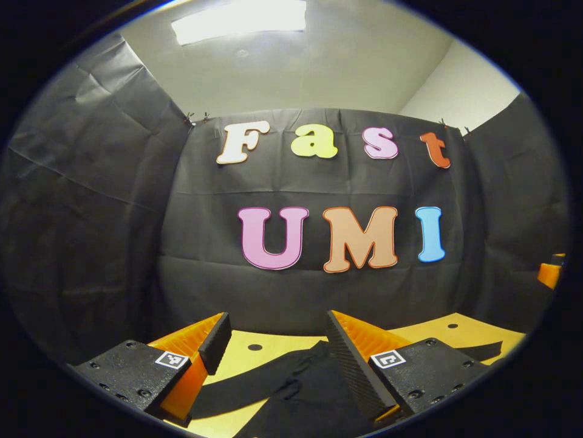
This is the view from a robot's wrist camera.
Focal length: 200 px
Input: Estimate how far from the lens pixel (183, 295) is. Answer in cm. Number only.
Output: 70.6
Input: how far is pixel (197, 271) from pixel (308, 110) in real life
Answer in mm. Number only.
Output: 1108
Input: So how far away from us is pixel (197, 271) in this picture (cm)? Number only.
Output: 73.8
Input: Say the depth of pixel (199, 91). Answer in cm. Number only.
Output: 165.3
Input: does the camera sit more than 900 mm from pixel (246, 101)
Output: yes
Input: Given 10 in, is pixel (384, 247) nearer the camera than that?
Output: no
